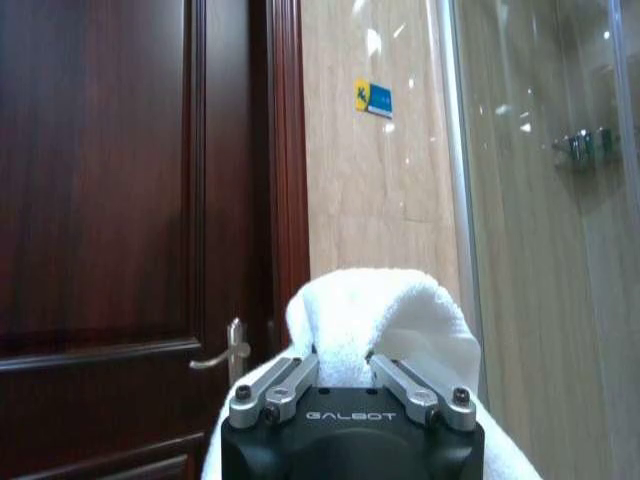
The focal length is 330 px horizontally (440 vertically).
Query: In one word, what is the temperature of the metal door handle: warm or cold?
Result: Unknown
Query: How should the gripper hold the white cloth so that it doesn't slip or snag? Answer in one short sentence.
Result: Pinch a thick fold of it firmly and lift it slowly, keeping it clear of anything it could catch on.
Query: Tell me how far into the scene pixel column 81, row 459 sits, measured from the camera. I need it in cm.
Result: 57.1 centimeters.
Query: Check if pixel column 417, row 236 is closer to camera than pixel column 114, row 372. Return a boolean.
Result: False
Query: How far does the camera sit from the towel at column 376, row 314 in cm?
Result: 20.1 centimeters.
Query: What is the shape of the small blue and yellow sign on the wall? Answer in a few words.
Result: A flat rectangle.
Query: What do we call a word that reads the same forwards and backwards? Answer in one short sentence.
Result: It is called a palindrome.
